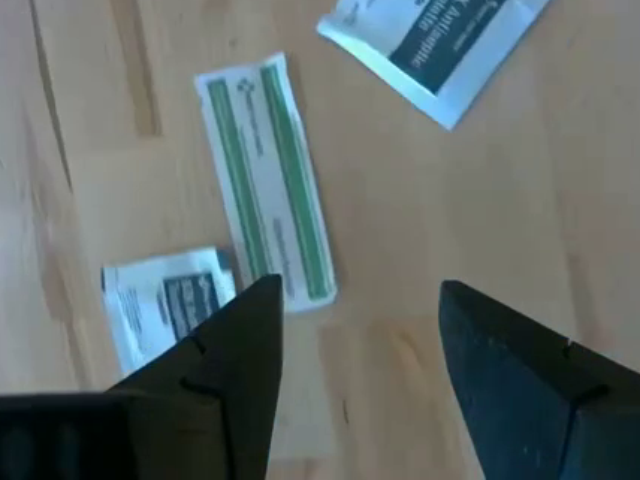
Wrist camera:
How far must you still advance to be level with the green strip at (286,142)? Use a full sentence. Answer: In the gripper's forward direction, the gap from the tips to the green strip at (286,142) measures 7.2cm.
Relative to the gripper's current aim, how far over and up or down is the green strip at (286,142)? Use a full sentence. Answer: Lining the jaws up with the green strip at (286,142) requires a translation of 2.3cm left and 2.1cm up.
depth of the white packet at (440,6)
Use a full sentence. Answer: The range from the camera to the white packet at (440,6) is 15.5cm.
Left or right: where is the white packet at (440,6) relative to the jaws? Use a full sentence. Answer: To grasp the white packet at (440,6), the jaws have to slide right.
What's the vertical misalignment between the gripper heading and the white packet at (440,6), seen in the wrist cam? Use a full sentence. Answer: On the wrist cam picture, the white packet at (440,6) is away from where the fingers aim, vertically, by 6.5cm up.
